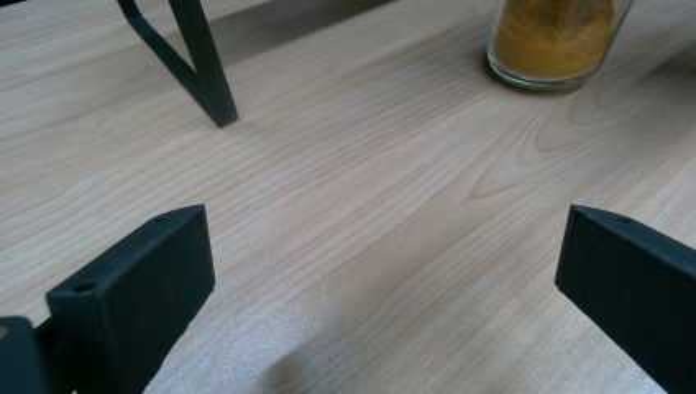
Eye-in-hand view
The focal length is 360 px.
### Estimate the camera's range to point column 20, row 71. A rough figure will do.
The depth is 12 inches.

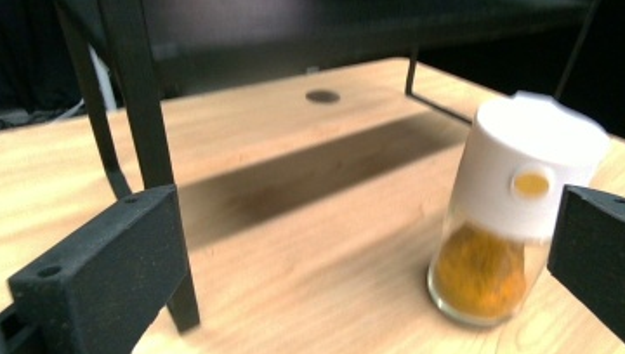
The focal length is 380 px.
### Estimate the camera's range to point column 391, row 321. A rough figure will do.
The depth is 9 inches.

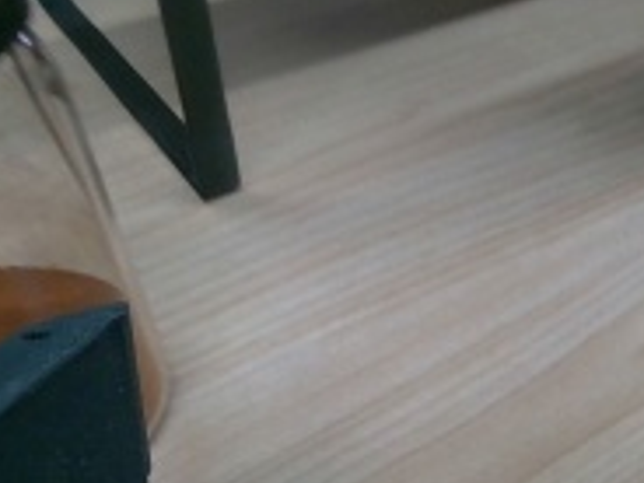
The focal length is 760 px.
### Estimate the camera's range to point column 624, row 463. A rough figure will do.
The depth is 7 inches.

